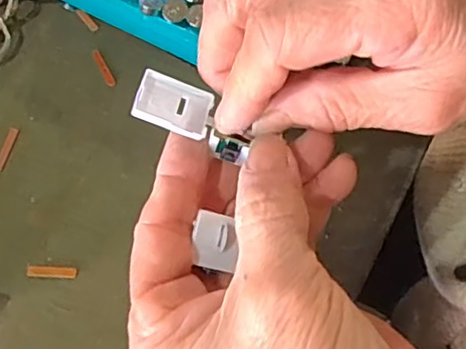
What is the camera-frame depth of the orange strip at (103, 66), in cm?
29.3
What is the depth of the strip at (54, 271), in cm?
25.7
